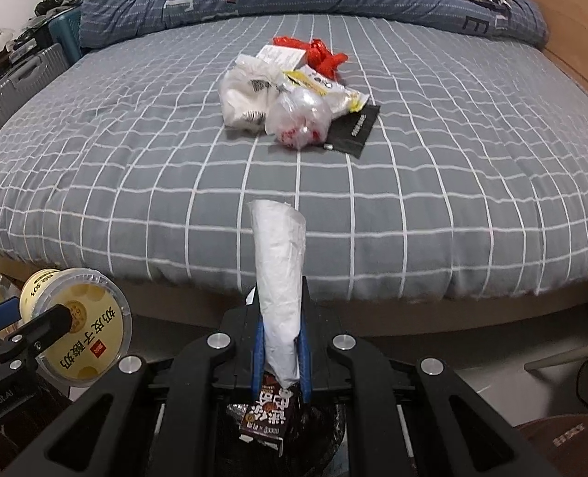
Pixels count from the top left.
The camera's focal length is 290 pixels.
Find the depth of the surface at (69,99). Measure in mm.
It's roughly 474 millimeters from the lens.

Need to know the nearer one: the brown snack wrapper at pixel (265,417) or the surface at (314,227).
The surface at (314,227) is in front.

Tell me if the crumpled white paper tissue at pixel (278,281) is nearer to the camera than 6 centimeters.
Nope

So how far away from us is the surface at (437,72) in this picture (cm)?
42.9 centimeters or so.

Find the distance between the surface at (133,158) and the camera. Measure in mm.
The camera is 299 millimeters from the surface at (133,158).

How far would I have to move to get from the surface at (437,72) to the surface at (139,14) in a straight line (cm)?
About 104.5 centimeters, straight-line.

